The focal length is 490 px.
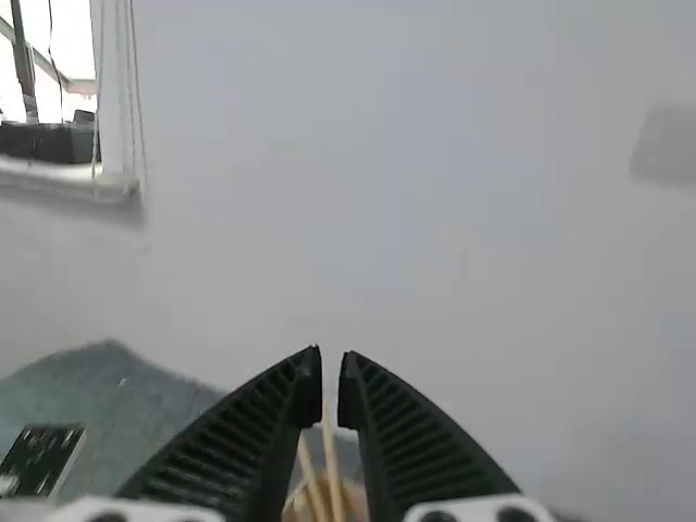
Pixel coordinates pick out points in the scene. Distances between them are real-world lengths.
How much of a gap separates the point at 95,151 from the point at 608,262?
1.953 feet

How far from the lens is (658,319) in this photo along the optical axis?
1.239ft

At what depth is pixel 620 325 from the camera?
1.290 ft

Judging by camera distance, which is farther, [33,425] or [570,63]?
[33,425]

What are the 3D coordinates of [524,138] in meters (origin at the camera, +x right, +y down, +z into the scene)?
(0.129, -0.096, 0.383)

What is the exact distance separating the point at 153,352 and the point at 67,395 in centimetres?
11.8

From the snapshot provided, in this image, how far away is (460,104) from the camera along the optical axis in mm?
399

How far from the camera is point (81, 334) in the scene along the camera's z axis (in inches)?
28.90

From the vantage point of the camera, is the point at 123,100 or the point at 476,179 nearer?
the point at 476,179

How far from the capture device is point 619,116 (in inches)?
13.72

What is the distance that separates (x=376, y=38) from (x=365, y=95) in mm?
46

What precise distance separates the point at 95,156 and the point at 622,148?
591 millimetres

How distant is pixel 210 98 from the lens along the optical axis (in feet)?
1.686

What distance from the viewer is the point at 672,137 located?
0.335 m

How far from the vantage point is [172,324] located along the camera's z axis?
0.648 meters

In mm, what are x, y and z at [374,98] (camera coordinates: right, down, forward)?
(13, -145, 432)

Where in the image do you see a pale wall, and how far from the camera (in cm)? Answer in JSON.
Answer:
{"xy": [435, 163], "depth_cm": 42.2}

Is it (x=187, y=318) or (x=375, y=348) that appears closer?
(x=375, y=348)
